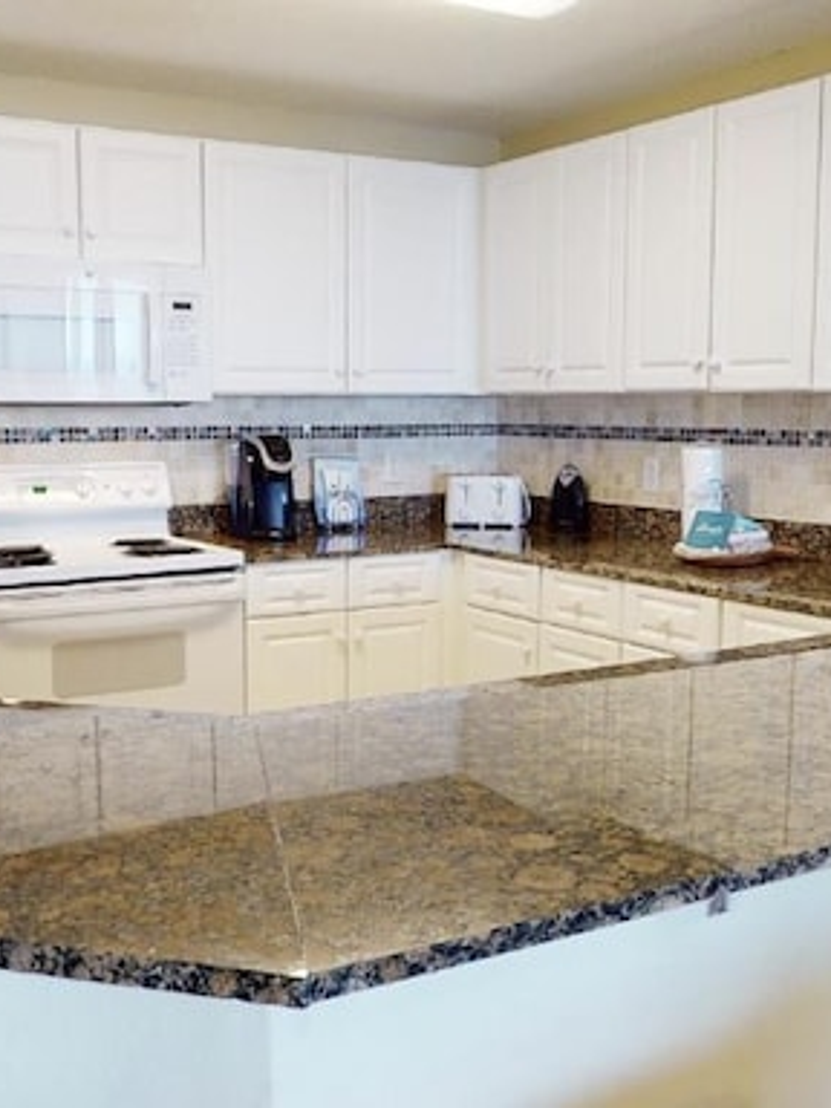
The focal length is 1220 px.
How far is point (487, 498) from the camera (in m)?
4.254
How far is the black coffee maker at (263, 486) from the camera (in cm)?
397.7
